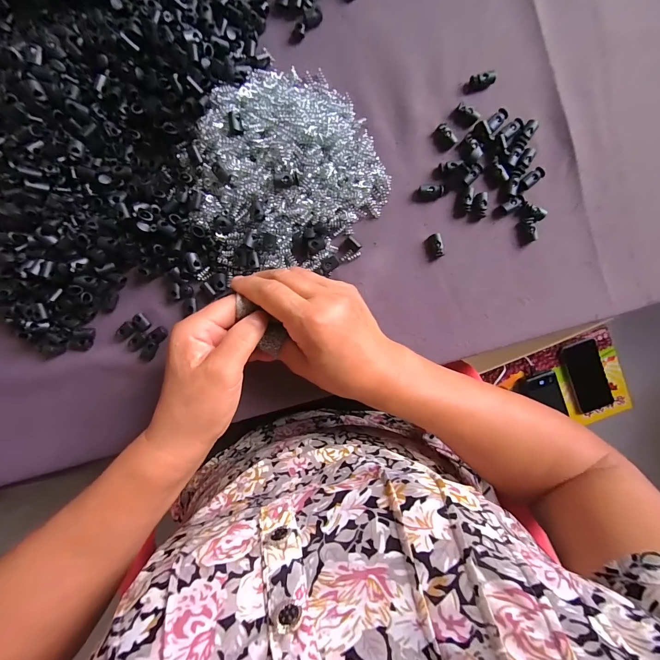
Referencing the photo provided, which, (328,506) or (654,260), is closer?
(328,506)

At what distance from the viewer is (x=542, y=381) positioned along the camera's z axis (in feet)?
2.292

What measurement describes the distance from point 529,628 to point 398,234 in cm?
26.2

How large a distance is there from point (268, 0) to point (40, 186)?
24.3 centimetres

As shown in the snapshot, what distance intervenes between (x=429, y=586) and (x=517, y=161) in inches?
12.64

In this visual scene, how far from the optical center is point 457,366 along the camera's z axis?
353mm

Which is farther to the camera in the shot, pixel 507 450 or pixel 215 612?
pixel 507 450

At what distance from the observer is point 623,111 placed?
27.8 cm

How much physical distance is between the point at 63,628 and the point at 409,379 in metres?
0.275

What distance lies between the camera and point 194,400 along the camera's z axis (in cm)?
20.2

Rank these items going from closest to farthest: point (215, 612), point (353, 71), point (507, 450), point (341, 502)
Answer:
point (215, 612) → point (341, 502) → point (507, 450) → point (353, 71)

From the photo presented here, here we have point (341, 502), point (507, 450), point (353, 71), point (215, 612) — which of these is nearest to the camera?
point (215, 612)

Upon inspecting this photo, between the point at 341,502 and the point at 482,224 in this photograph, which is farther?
the point at 482,224

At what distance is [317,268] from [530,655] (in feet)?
0.846

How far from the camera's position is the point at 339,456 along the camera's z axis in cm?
25.7

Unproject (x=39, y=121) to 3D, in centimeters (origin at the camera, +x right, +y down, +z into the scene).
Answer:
(-22.2, -15.9, 23.6)

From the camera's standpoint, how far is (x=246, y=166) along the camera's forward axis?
0.250m

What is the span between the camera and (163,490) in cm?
21.0

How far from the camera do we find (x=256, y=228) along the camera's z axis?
0.262 metres

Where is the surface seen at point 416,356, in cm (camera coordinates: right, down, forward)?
(7.2, 2.2, 25.9)

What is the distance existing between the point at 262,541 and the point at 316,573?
3.8 centimetres

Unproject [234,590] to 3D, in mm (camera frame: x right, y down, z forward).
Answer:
(-51, 141, 167)

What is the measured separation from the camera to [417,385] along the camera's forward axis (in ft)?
0.795
